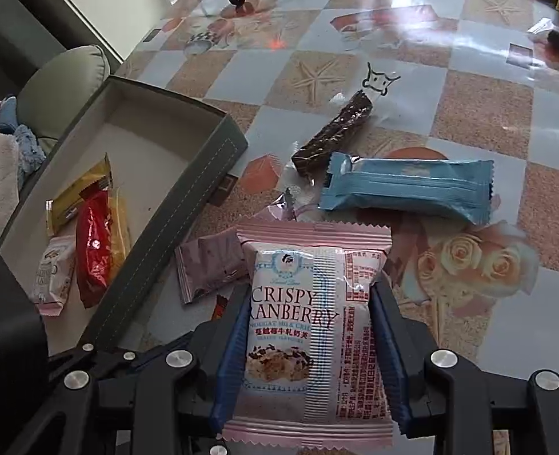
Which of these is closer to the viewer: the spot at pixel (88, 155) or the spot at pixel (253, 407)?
The spot at pixel (253, 407)
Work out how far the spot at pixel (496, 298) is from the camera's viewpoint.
Roughly 15.2 centimetres
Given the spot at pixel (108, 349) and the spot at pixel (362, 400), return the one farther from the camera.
The spot at pixel (108, 349)
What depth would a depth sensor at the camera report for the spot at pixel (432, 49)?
Roughly 22.1 centimetres
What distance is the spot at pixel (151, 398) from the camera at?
Roughly 6.3 centimetres
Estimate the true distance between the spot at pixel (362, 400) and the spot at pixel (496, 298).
Roughly 10.2 centimetres
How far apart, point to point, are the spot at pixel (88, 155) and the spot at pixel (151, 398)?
Roughly 34.1 centimetres
